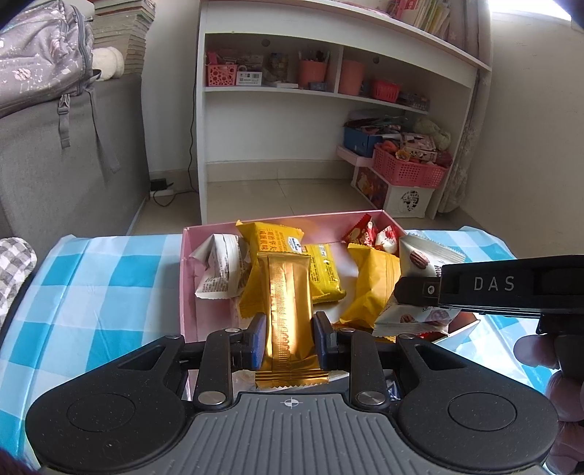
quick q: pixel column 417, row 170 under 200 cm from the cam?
yes

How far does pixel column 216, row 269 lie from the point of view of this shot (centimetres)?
The camera is 23.7 cm from pixel column 216, row 269.

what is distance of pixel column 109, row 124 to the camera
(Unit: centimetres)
Pixel column 109, row 124 sits about 53.2 cm away.

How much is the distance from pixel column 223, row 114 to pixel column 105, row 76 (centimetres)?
Around 58.3 cm, point to point.

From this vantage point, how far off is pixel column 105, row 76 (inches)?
Depth: 18.1 in.

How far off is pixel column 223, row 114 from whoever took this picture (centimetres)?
About 99.7 cm from the camera.

